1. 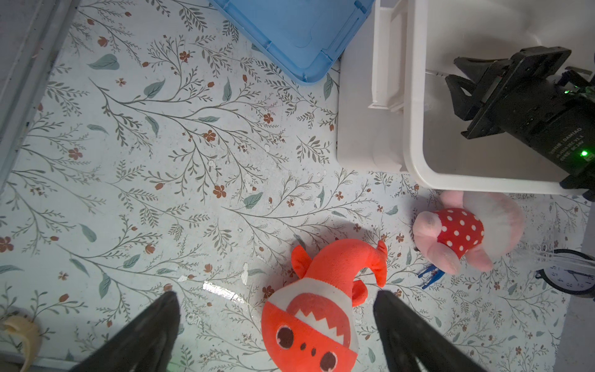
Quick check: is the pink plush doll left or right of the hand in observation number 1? right
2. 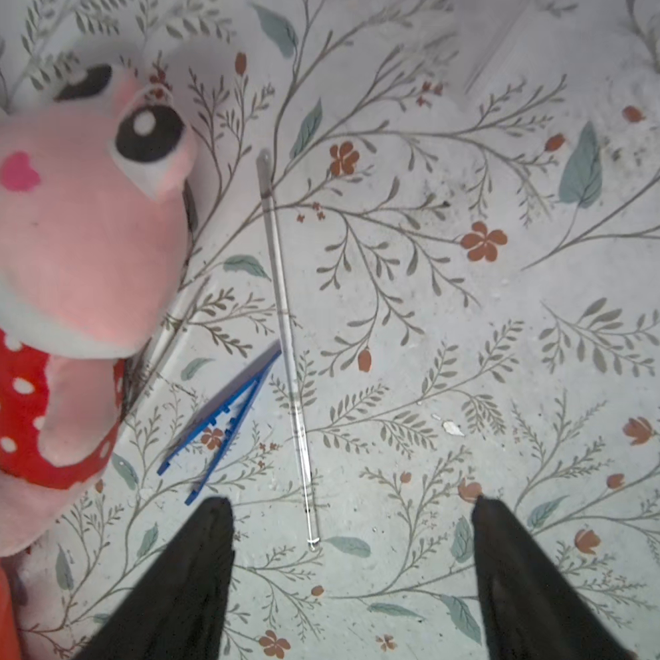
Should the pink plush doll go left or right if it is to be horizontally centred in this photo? right
